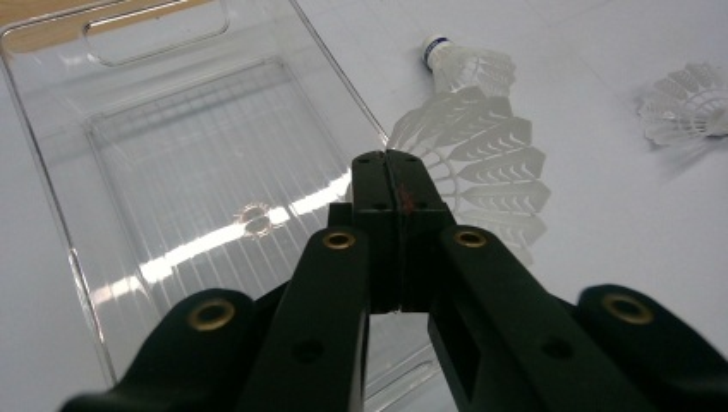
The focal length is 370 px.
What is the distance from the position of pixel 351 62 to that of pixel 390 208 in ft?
0.815

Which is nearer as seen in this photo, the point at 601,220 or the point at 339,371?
the point at 339,371

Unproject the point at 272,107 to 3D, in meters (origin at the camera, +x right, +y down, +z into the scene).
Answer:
(-0.069, -0.075, 0.282)

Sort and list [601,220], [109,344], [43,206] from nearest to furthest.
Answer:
[109,344]
[43,206]
[601,220]

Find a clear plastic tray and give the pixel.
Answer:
[174, 145]

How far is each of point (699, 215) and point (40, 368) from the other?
453mm

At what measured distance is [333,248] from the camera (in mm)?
78

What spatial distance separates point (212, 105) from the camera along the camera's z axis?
0.276 meters

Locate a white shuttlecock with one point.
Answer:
(485, 163)

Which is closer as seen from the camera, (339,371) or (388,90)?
(339,371)

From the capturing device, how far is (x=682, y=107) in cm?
31.5

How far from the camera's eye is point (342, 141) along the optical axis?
0.908 ft

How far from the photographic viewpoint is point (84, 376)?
0.200 metres

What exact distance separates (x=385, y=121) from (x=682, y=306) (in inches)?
9.76

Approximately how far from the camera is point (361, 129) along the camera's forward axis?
284 millimetres

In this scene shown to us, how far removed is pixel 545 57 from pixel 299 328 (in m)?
0.364

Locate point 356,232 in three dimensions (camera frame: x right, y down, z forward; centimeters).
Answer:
(-0.1, 0.6, 8.4)

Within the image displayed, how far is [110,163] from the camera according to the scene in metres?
0.249

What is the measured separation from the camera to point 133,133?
260mm
